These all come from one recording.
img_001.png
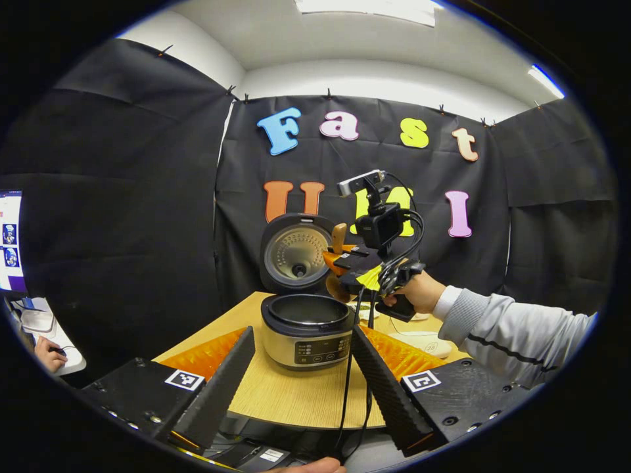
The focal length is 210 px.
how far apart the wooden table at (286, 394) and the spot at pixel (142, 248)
About 0.767 m, straight-line.
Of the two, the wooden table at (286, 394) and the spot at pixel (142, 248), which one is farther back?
It would be the spot at pixel (142, 248).
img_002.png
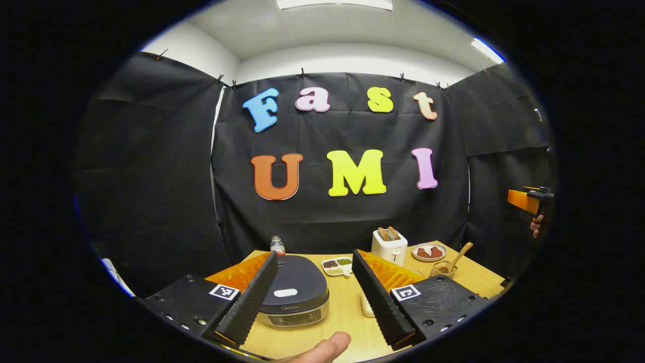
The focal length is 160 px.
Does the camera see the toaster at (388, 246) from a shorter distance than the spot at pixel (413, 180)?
Yep
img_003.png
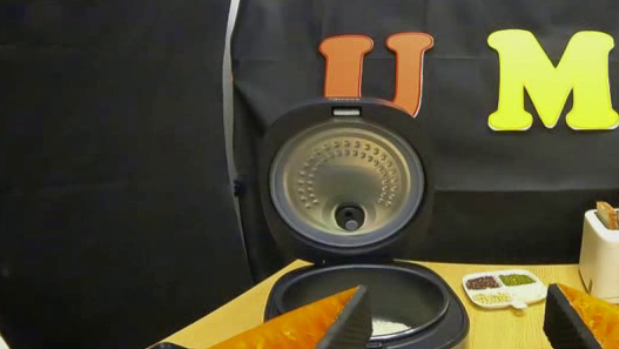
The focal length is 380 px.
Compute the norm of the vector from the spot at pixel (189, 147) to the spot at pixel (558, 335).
Estimated: 0.960 m.
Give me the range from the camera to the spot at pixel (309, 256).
The spot at pixel (309, 256) sits about 0.497 m away.
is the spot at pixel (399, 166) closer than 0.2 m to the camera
Nope
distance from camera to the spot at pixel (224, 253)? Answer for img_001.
The depth is 1.029 m.
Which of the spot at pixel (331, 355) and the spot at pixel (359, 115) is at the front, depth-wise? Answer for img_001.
The spot at pixel (331, 355).
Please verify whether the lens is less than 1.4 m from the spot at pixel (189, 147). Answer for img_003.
Yep
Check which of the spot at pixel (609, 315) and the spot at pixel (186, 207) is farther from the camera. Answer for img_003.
The spot at pixel (186, 207) is the more distant one.
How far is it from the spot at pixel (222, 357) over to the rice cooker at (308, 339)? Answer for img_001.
Around 0.300 m.
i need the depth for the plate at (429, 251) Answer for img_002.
Around 0.590 m.
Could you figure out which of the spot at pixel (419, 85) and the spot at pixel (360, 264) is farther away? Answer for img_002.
The spot at pixel (419, 85), I'd say.
